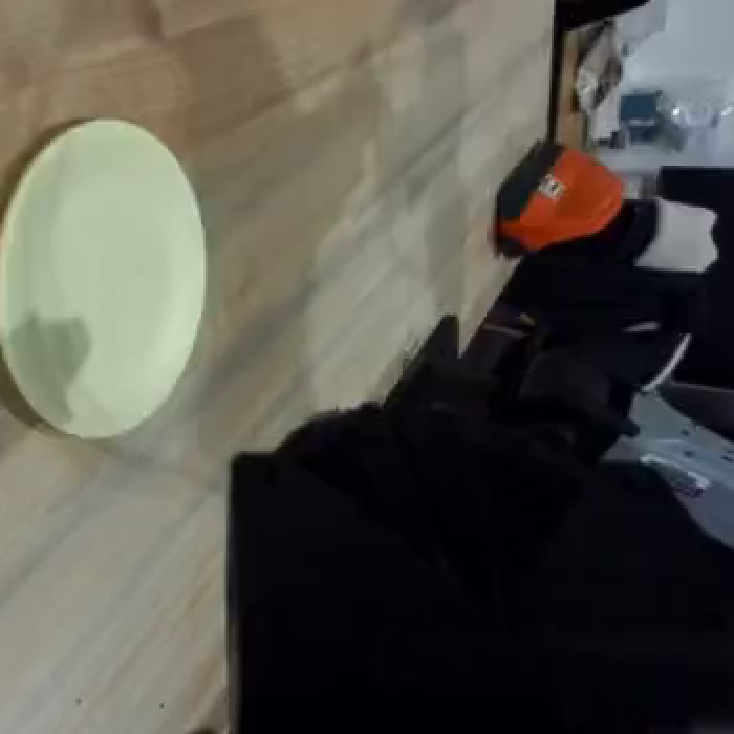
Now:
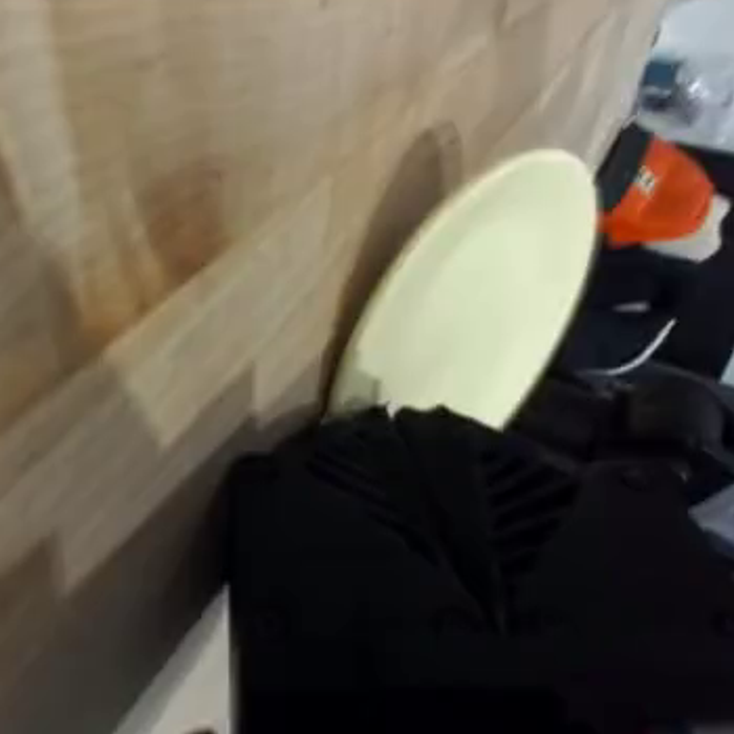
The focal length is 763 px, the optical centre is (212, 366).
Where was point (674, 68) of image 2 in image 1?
[652, 98]
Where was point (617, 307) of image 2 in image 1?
[628, 328]
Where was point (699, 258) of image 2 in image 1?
[697, 270]
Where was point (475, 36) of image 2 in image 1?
[113, 40]
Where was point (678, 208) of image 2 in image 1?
[582, 208]
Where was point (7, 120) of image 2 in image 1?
out of view
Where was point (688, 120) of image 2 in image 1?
[678, 144]
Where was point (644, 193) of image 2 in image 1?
[550, 199]
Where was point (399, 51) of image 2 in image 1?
out of view
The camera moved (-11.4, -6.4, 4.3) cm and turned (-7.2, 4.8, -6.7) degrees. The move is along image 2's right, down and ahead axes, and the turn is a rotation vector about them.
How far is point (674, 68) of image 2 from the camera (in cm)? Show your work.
Same point in image 1: (652, 98)
Lens distortion: small
With the camera's turn undone = (652, 98) rotated by (7.2, -4.8, 6.7) degrees = (623, 51)
Shift in x = 623 − 674 = -51 px
Pixels from centre = 623 − 212 = 411 px
Depth = (focal length × move right − pixels from centre × move ahead) / shift = (763 × (-11.4) − 411 × 4.3) / (-51) = (-8698.2 − 1767.3) / (-51) = -10465.5 / (-51) = 205.2 cm
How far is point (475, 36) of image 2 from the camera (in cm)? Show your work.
Same point in image 1: (113, 40)
Lens distortion: small
With the camera's turn undone = (113, 40) rotated by (7.2, -4.8, 6.7) degrees = (86, -100)
Shift in x = 86 − 475 = -389 px
Pixels from centre = 86 − 212 = -126 px
Depth = (focal length × move right − pixels from centre × move ahead) / shift = (763 × (-11.4) − (-126) × 4.3) / (-389) = (-8698.2 − (-541.8)) / (-389) = -8156.4 / (-389) = 21.0 cm
